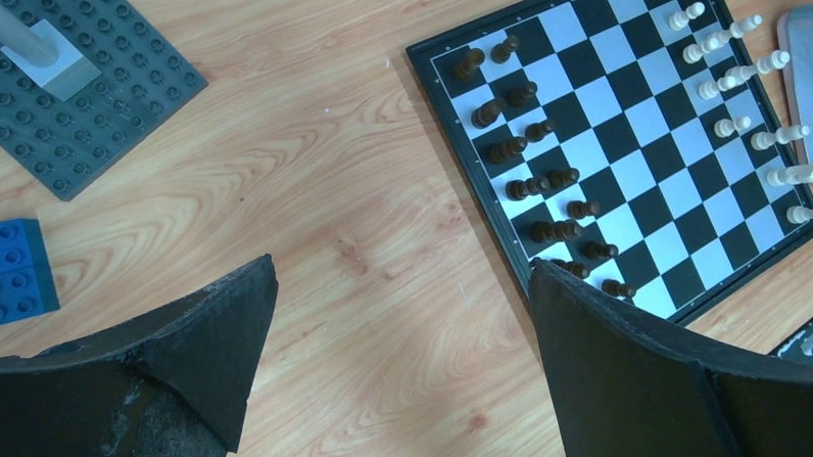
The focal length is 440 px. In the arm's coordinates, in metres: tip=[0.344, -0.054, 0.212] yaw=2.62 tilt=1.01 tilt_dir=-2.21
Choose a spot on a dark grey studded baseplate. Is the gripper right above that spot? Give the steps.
Dark grey studded baseplate: pixel (65, 139)
Spot straight below the gripper: (355, 265)
Offset right in the image ≈ -0.202 m
Offset up in the image ≈ 0.084 m
Image right, in the arm's axes = (cos(yaw), sin(yaw)) = (cos(2.62), sin(2.62)) = (-0.867, 0.498)
Image up, in the arm's axes = (-sin(yaw), cos(yaw)) = (-0.498, -0.867)
Move = offset right × image right + offset up × image up = -0.202 × (-0.867, 0.498) + 0.084 × (-0.498, -0.867) = (0.133, -0.173) m
Target = tip + move = (0.344, -0.054) + (0.133, -0.173) = (0.477, -0.227) m
Length of the move = √(0.133² + (-0.173)²) = 0.218 m
Lined up (within 0.02 m)? 0.218 ≥ 0.02, so no
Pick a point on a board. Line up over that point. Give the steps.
Board: pixel (691, 219)
Spot straight below the gripper: (355, 265)
Offset right in the image ≈ 0.300 m
Offset up in the image ≈ 0.044 m
Image right, in the arm's axes = (cos(yaw), sin(yaw)) = (cos(2.62), sin(2.62)) = (-0.867, 0.498)
Image up, in the arm's axes = (-sin(yaw), cos(yaw)) = (-0.498, -0.867)
Move = offset right × image right + offset up × image up = 0.300 × (-0.867, 0.498) + 0.044 × (-0.498, -0.867) = (-0.282, 0.111) m
Target = tip + move = (0.344, -0.054) + (-0.282, 0.111) = (0.062, 0.057) m
Length of the move = √((-0.282)² + 0.111²) = 0.303 m
Already lined up (within 0.02 m)? 0.303 ≥ 0.02, so no
